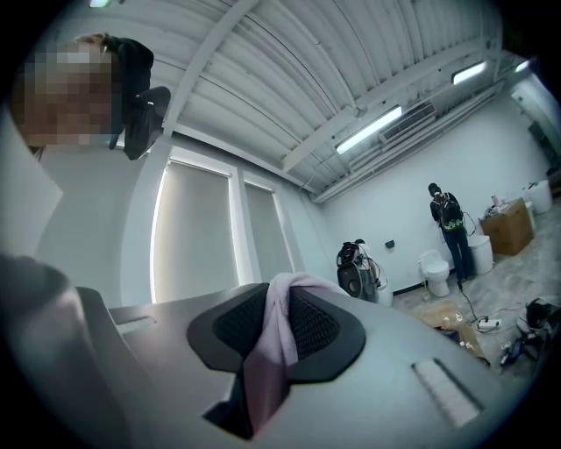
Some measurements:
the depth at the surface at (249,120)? The camera is 132.1 cm from the surface at (249,120).
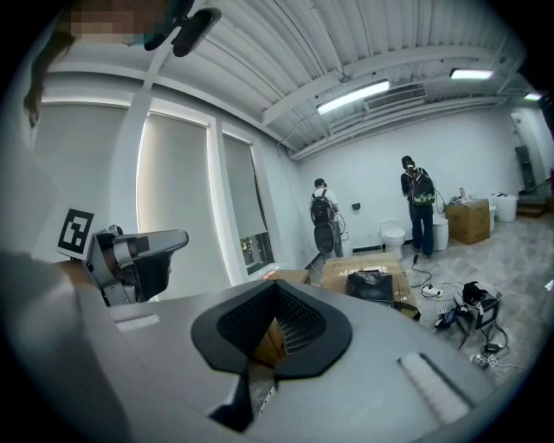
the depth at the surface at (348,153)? The camera is 240.1 cm from the surface at (348,153).
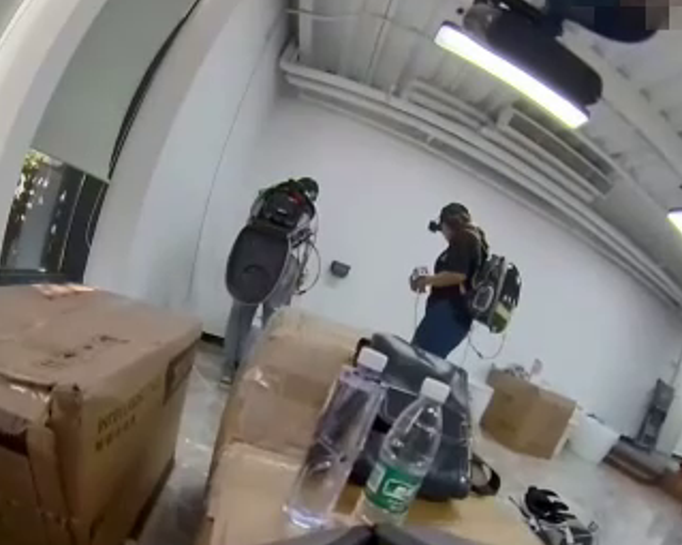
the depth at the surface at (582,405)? The camera is 299.1 cm from the surface at (582,405).
